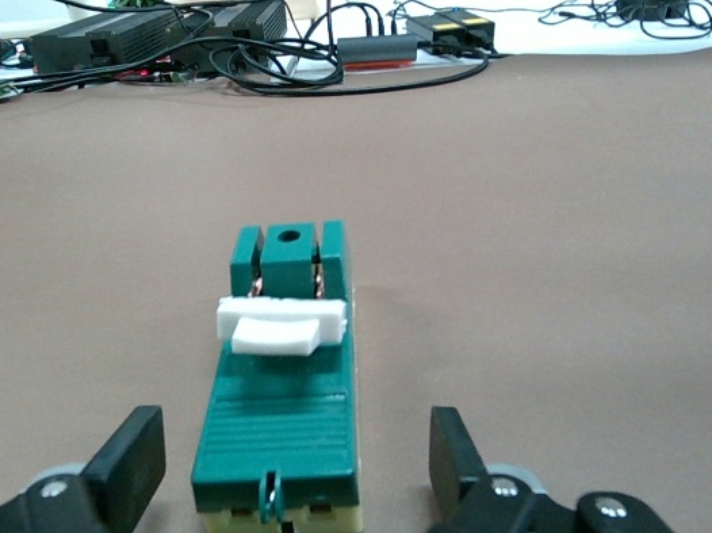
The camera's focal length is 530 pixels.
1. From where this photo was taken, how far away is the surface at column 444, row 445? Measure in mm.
134
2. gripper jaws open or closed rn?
Open
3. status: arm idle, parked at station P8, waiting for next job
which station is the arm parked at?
The arm is parked at station P8.
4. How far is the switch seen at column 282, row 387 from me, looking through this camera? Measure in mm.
160
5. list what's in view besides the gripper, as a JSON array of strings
["green switch-like device with white handle", "black cables", "black electronics boxes", "brown table surface"]
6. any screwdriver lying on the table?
No, no screwdriver
